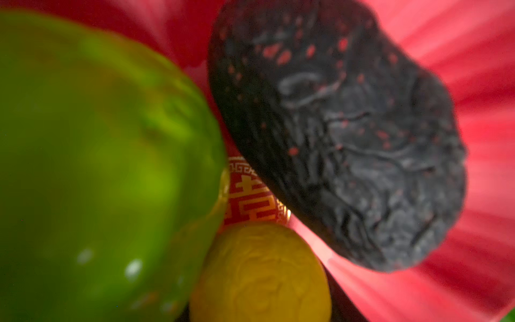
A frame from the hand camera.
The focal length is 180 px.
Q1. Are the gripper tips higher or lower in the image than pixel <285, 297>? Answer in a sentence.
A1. In the image, the gripper tips appear higher than pixel <285, 297>.

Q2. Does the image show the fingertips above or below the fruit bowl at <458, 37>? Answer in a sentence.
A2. The fingertips appear below the fruit bowl at <458, 37> in the image.

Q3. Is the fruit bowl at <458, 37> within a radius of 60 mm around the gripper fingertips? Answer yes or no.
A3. No

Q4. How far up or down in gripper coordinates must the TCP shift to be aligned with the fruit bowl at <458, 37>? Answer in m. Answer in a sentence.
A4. The gripper's vertical error to the fruit bowl at <458, 37>, expressed in its own frame, is 0.095 m up.

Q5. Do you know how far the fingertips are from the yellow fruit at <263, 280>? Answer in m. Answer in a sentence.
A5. Right now, the yellow fruit at <263, 280> is 0.042 m from the gripper tips.

